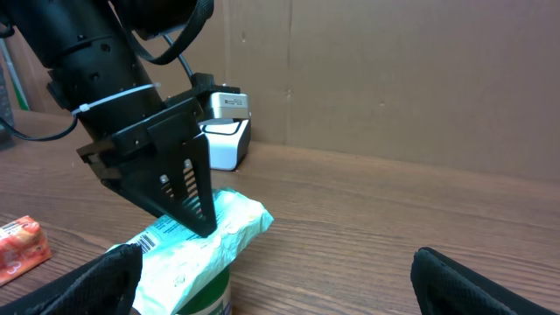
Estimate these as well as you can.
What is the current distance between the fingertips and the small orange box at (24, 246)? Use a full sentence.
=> From the end effector fingertips to the small orange box at (24, 246) it is 348 millimetres.
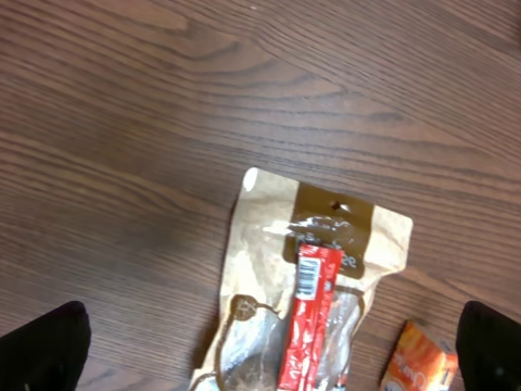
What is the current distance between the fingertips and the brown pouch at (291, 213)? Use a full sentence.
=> From the end effector fingertips to the brown pouch at (291, 213) it is 185 millimetres.
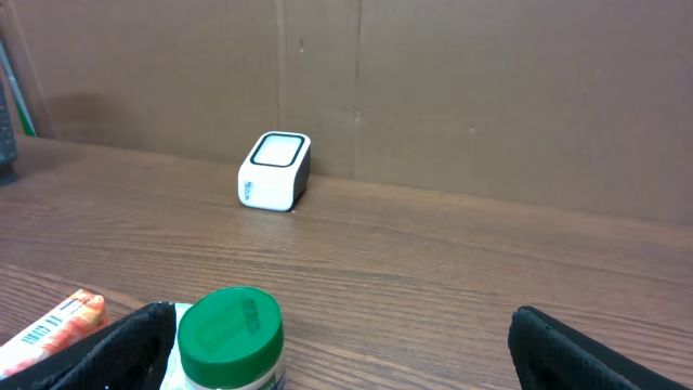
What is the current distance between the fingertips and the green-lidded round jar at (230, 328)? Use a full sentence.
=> From the end effector fingertips to the green-lidded round jar at (230, 328) it is 156 millimetres.
